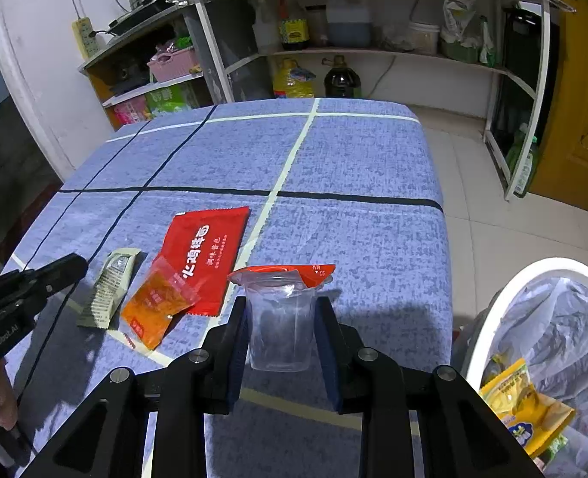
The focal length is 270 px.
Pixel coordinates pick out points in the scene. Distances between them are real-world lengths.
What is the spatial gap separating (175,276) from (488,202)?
93.5 cm

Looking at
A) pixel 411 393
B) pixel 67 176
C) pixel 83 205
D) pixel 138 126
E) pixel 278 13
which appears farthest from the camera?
pixel 67 176

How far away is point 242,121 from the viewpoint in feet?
1.094

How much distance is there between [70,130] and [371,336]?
4.549 feet

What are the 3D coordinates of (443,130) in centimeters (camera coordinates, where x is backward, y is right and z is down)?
(-101.7, 70.3, -50.1)

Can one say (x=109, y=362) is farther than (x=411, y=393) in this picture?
Yes

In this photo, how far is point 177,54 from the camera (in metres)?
0.662

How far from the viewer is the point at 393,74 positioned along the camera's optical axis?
915mm

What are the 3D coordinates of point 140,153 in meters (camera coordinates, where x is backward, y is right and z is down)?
(-0.338, -0.231, -0.131)

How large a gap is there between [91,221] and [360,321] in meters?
0.310

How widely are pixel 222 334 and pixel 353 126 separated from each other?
10.48 inches

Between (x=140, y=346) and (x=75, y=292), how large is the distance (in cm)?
11.4

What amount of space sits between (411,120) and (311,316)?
27.2 cm

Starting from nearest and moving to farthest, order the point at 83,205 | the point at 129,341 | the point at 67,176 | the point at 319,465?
the point at 319,465 → the point at 129,341 → the point at 83,205 → the point at 67,176

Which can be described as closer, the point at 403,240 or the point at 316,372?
the point at 316,372

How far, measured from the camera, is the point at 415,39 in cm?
64.8

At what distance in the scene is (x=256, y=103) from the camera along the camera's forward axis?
0.362 m

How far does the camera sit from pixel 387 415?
5.2 cm

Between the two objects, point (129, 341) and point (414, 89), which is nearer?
point (129, 341)

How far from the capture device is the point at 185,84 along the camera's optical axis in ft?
2.795

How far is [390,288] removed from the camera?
0.151 meters

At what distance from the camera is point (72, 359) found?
0.141 meters

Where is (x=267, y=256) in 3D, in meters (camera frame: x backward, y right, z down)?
(-0.181, -0.018, 0.012)
